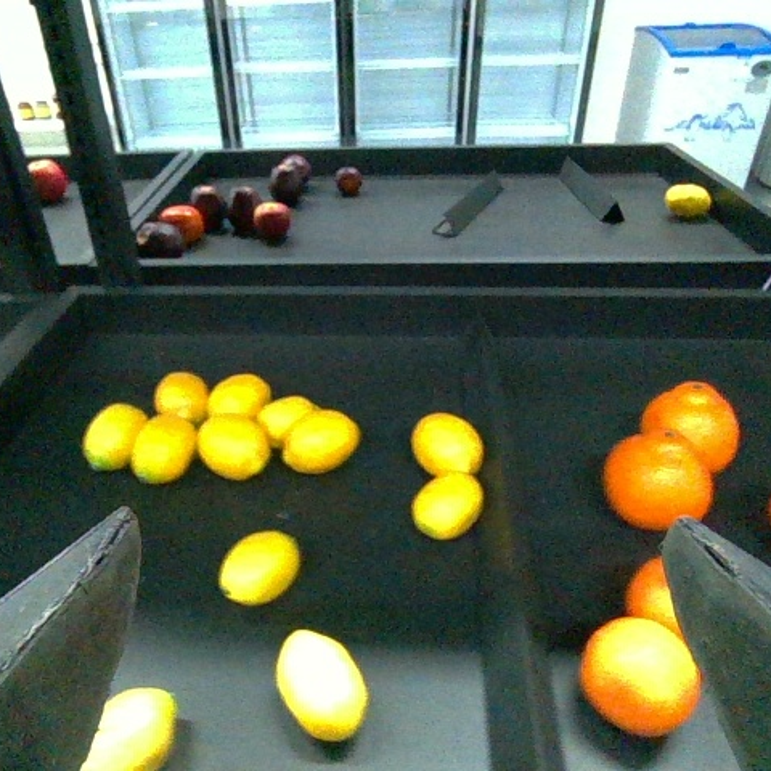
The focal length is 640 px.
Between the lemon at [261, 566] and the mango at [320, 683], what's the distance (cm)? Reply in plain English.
Taking depth into account, the lemon at [261, 566] and the mango at [320, 683] are 13.4 centimeters apart.

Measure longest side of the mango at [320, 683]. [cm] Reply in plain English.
The maximum extent of the mango at [320, 683] is roughly 8.4 centimeters.

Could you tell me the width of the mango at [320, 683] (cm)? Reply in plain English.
The true width of the mango at [320, 683] is 5.8 centimeters.

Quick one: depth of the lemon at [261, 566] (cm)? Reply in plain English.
The lemon at [261, 566] has a depth from the camera of 56.2 centimeters.

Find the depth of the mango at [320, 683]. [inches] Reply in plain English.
The distance from the camera to the mango at [320, 683] is 17.9 inches.

